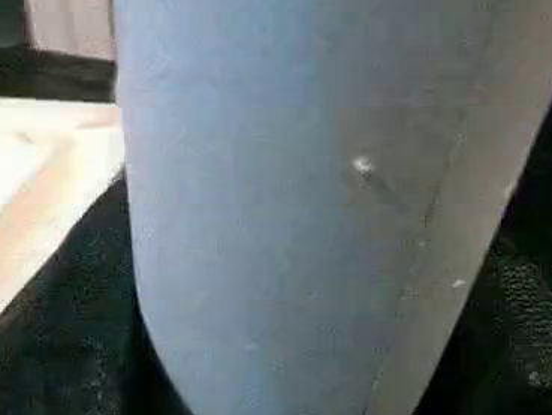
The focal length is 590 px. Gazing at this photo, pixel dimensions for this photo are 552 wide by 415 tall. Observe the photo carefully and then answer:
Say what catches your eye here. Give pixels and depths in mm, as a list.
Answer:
- tube (347, 96): 47 mm

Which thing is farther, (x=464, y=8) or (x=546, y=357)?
(x=546, y=357)

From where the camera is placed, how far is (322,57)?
0.148 ft

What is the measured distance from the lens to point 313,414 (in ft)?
0.220

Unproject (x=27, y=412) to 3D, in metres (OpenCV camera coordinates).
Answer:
(-0.024, 0.020, 0.056)

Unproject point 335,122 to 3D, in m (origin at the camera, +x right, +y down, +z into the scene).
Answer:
(0.005, -0.007, 0.048)

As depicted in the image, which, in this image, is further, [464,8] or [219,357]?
[219,357]

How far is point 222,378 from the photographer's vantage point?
65mm

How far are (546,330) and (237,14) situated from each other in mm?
49

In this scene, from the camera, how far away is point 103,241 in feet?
0.244

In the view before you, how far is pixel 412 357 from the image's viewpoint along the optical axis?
0.066 meters

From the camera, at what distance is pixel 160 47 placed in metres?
0.050

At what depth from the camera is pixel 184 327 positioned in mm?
64

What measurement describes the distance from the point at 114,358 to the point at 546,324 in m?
0.048

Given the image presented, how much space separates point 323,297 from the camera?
0.189 feet

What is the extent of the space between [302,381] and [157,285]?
18 millimetres
